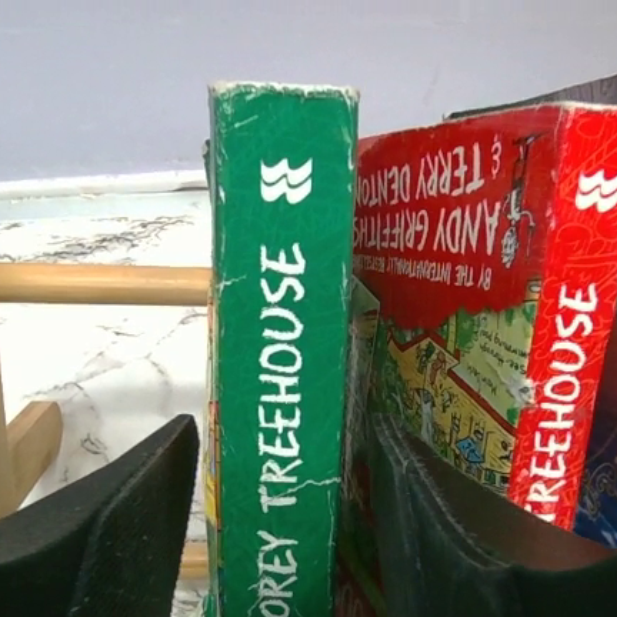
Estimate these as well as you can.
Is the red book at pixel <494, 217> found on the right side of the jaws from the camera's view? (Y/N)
Y.
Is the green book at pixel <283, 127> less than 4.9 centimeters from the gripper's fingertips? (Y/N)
N.
